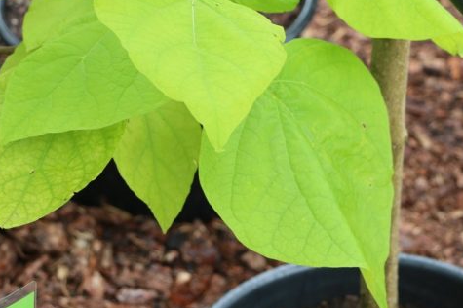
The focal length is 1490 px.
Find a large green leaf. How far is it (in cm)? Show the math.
Position in the image: (311, 166)
Opposite edges: (309, 39), (311, 265)
Apparent size = √((311 - 309)² + (265 - 39)²) = 226 px
True size ≈ 15.0 cm
Distance = focal length × true size / apparent size = 1490 × 15.0 / 226 = 98.9 cm
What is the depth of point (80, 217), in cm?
174.8
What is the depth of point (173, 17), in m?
0.908
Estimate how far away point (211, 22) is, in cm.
91.2
